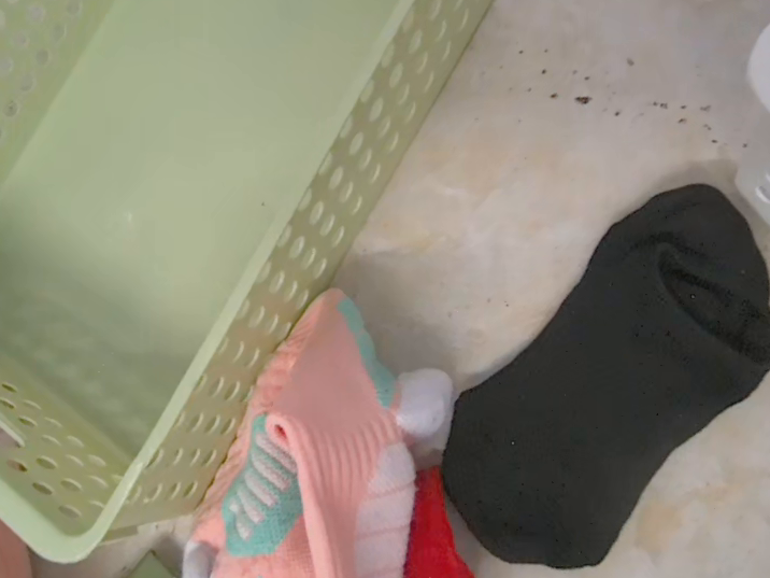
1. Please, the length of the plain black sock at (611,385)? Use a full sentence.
Taking its longest dimension, the plain black sock at (611,385) measures about 5.9 in.
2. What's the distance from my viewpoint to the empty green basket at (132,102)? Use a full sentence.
The empty green basket at (132,102) has a depth from the camera of 14.6 in.
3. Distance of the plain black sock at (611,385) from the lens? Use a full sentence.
The z-distance from the camera to the plain black sock at (611,385) is 10.9 in.
